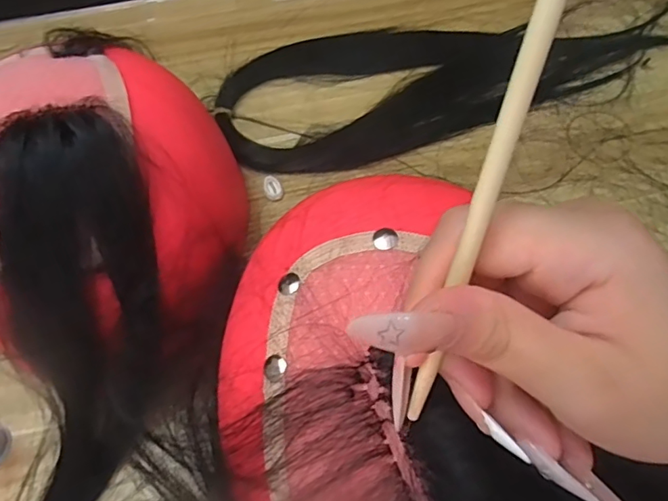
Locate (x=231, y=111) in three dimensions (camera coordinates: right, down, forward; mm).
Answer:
(-77, -105, 391)

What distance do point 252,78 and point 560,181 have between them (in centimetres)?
24.1

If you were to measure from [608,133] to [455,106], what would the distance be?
10.8cm

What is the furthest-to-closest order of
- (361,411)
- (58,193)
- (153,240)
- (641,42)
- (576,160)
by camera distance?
(641,42) > (576,160) > (153,240) > (58,193) > (361,411)

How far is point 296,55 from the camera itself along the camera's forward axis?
1.371 ft

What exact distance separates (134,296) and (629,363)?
200mm

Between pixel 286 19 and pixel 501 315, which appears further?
pixel 286 19

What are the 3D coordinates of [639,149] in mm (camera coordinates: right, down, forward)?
(212, -70, 359)

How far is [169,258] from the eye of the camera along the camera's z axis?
0.255m

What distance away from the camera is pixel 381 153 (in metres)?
0.377

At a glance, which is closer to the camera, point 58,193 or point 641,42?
point 58,193

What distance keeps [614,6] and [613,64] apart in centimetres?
6.4

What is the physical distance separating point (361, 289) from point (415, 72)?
0.257 m

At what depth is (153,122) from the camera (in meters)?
0.255

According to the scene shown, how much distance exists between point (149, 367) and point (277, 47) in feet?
0.914

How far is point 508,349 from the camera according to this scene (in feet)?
0.448

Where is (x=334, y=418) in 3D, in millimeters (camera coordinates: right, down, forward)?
(0, 56, 184)

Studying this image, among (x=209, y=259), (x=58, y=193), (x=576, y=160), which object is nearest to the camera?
(x=58, y=193)

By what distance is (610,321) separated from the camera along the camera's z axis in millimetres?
138

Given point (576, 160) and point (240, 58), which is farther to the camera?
point (240, 58)

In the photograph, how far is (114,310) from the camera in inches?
9.59

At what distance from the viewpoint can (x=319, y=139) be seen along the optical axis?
38.1cm

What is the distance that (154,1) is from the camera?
0.456 meters
